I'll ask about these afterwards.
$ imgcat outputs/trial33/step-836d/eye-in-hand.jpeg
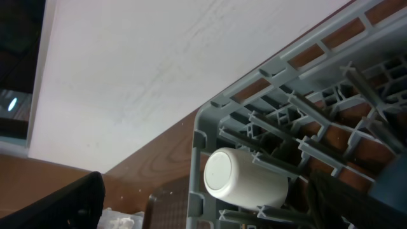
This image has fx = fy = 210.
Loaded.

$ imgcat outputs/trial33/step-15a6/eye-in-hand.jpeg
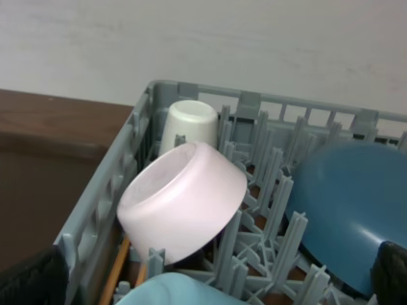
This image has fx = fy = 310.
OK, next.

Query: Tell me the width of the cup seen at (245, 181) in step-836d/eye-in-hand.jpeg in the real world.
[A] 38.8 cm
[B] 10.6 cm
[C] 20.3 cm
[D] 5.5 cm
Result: D
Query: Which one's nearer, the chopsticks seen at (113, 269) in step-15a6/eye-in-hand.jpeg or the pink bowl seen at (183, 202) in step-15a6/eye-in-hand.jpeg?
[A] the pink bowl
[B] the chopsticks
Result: A
